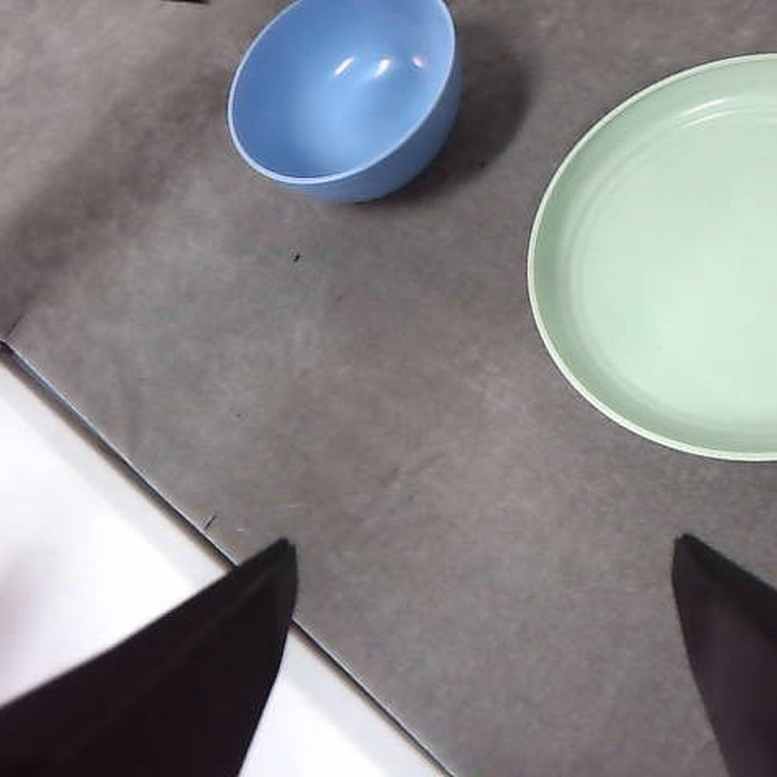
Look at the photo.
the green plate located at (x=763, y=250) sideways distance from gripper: 13 cm to the right
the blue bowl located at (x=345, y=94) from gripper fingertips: 41 cm
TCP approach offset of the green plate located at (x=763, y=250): 24 cm
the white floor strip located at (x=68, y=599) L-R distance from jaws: 23 cm to the left
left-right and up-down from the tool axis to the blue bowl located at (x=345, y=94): 9 cm to the left / 8 cm up
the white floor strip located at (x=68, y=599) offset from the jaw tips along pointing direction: 23 cm
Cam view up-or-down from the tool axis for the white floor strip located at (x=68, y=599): down
